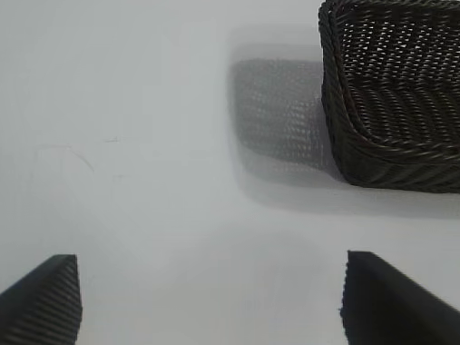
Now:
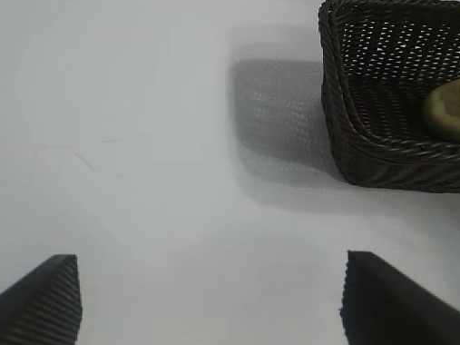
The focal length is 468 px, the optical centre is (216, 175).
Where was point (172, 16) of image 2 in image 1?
[172, 16]
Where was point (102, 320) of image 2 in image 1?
[103, 321]
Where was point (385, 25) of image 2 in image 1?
[385, 25]
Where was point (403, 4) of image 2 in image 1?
[403, 4]
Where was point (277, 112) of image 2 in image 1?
[277, 112]
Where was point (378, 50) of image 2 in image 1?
[378, 50]
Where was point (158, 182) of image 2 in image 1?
[158, 182]
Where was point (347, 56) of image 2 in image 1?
[347, 56]
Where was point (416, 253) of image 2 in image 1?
[417, 254]
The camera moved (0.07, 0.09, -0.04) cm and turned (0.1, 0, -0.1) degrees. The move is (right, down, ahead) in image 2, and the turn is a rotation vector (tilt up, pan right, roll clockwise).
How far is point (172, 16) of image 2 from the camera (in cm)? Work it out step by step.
Same point in image 1: (172, 16)
Lens distortion: small
With the camera's turn undone = (172, 16) rotated by (-0.1, 0, 0.1) degrees = (172, 17)
Shift in y = 17 - 16 = 1 px, too small to triangulate
Depth by eye ≈ 58.7 cm
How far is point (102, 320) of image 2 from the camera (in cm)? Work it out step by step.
Same point in image 1: (103, 321)
Lens distortion: small
With the camera's turn undone = (103, 321) rotated by (-0.1, 0, 0.1) degrees = (103, 322)
Shift in y = 322 - 320 = 2 px, too small to triangulate
Depth by eye ≈ 34.9 cm
